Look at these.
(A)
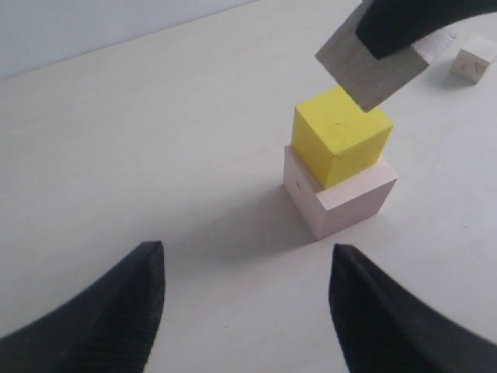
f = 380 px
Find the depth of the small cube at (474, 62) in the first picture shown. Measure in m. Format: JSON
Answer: {"estimate_m": 0.507}
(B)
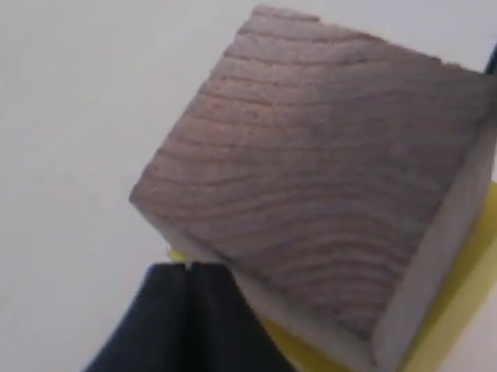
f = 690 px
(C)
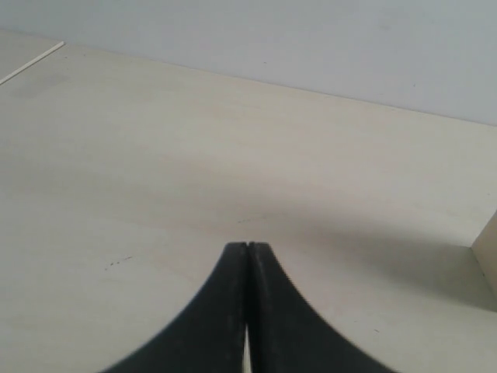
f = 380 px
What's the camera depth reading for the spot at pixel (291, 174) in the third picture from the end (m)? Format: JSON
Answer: {"estimate_m": 0.408}
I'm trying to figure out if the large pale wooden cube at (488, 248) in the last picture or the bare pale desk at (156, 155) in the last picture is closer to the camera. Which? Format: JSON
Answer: {"estimate": "large pale wooden cube"}
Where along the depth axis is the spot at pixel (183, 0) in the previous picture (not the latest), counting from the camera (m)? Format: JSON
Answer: {"estimate_m": 0.397}
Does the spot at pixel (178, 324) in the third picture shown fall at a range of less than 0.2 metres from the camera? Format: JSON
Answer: {"estimate": true}
